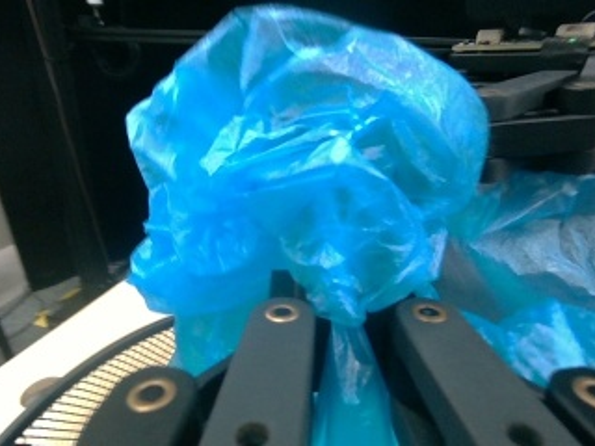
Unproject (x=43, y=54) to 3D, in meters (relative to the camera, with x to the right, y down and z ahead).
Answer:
(-0.802, -0.532, 1.258)

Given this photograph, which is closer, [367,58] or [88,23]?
[367,58]

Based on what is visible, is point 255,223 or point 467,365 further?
point 255,223

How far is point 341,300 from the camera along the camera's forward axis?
0.08 meters

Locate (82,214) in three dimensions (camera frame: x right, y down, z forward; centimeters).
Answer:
(-82.1, -3.2, 153.0)

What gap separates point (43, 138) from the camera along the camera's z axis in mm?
1375

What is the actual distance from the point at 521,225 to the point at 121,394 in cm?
9.6

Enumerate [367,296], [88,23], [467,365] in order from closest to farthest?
1. [467,365]
2. [367,296]
3. [88,23]

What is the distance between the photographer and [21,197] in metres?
1.41

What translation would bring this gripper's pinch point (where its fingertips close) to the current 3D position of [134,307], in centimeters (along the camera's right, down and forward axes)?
(-27.5, 13.1, 54.2)

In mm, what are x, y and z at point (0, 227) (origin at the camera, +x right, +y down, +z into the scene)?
(-1169, 18, 1568)

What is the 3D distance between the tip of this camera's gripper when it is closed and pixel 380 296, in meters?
0.04

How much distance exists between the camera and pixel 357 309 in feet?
0.26

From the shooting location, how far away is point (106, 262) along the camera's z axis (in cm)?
164.6

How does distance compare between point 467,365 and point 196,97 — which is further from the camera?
point 196,97

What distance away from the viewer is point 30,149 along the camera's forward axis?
1.36 meters

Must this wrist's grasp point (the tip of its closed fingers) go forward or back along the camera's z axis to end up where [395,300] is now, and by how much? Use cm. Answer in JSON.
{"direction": "back", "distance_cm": 3.3}

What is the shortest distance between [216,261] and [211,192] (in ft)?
0.05

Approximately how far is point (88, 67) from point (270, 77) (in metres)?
1.57

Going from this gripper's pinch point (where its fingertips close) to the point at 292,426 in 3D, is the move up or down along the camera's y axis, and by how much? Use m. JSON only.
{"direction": "down", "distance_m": 0.018}

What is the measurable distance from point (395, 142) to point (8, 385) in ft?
2.01

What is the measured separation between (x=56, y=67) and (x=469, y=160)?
154.9cm

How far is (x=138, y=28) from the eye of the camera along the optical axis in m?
1.32

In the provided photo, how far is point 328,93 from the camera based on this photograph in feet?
0.27

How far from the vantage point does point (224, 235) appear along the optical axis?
9.2 centimetres

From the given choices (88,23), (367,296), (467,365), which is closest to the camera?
(467,365)
